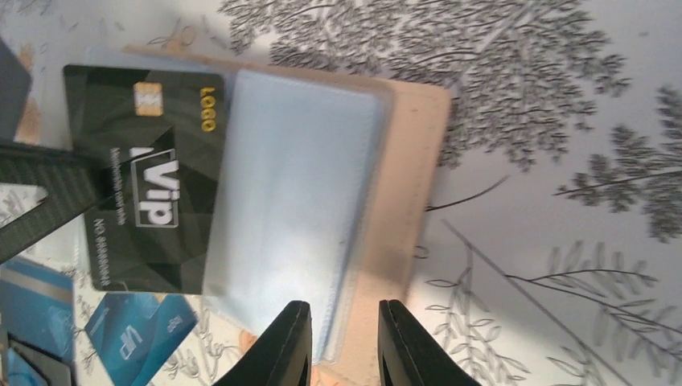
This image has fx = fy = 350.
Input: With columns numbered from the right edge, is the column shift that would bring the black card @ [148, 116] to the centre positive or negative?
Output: Negative.
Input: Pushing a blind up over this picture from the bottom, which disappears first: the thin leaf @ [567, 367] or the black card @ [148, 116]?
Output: The thin leaf.
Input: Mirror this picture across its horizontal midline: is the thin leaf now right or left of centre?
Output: Right.
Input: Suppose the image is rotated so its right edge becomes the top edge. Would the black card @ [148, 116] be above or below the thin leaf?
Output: Below.
